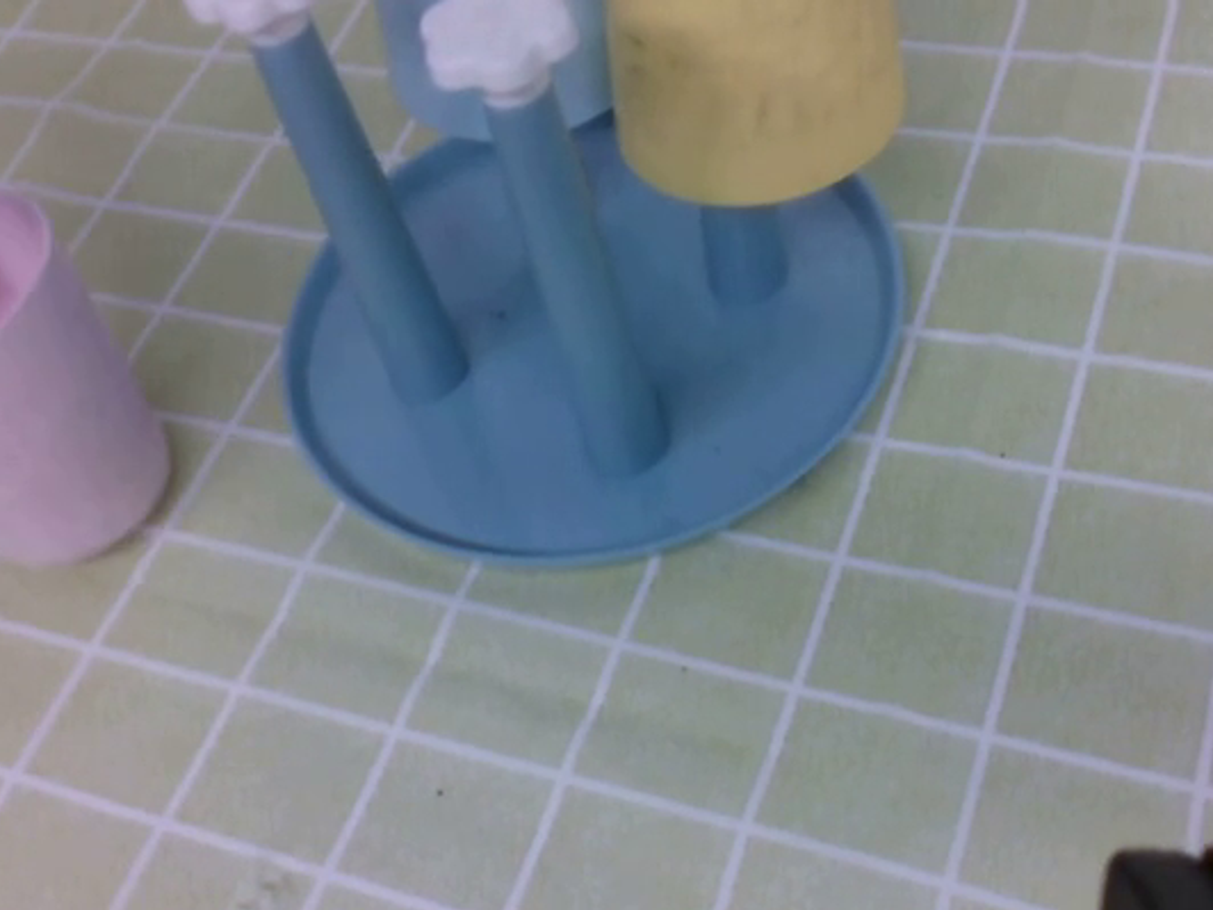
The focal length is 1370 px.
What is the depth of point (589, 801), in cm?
36.4
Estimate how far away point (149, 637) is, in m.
0.414
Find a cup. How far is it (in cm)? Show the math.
Position in the image: (30, 423)
Opposite edges: (49, 226), (49, 564)
Span in pixels = 564 − 226 = 338 px
Actual span ≈ 10.4 cm
Distance = focal length × actual span / span in pixels = 1370 × 10.4 / 338 = 42.2 cm
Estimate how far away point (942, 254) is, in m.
0.445
